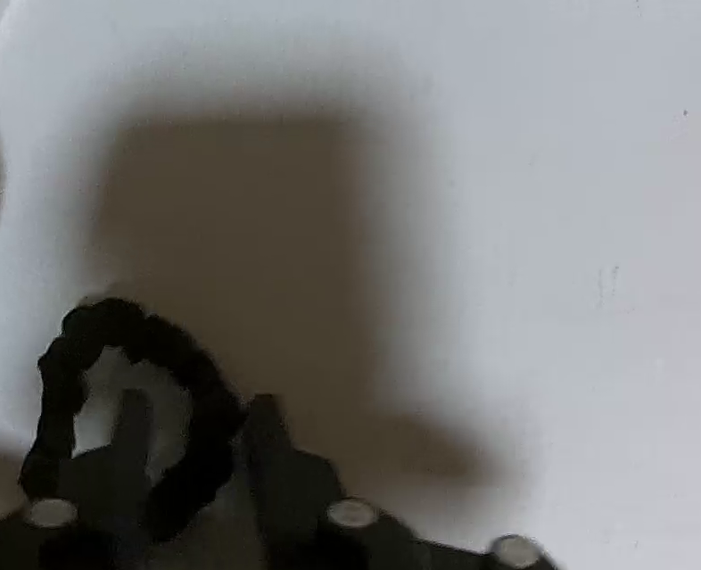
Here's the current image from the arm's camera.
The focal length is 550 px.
Give me the direct distance from the surface at (228,393) to the surface at (603,341).
Answer: The distance of the surface at (228,393) from the surface at (603,341) is about 3.7 in.
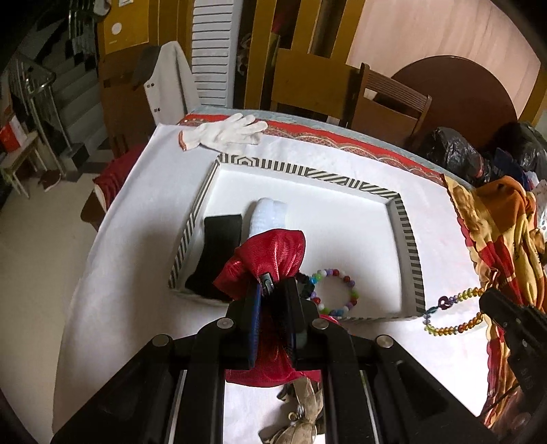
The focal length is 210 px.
Give me the direct distance from the surface at (182,69) to the surface at (226,277).
Answer: The distance of the surface at (182,69) from the surface at (226,277) is about 35.1 in.
